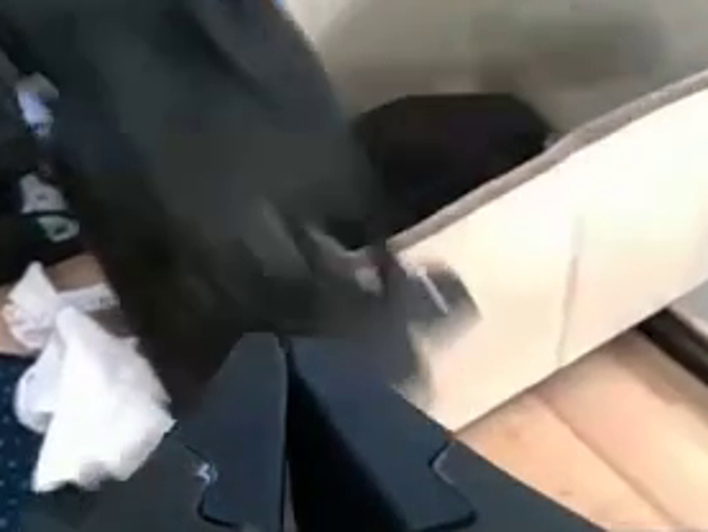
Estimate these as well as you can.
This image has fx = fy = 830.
### What is the distance between the camera and point (x=328, y=16), in mm?
659 mm.

### What is the distance between the camera and point (x=678, y=280), in mm?
594 mm.

### What is the distance between the camera and point (x=198, y=72), in mm?
211 mm.

### What is the distance between the camera and point (x=333, y=420), in mm?
80 mm.

### What is the distance between the camera and point (x=561, y=407), in mm?
585 mm.

### What is the distance between the camera and point (x=423, y=21), in mm?
702 mm.

### distance camera point (x=435, y=369)
(in mm)
495 mm.

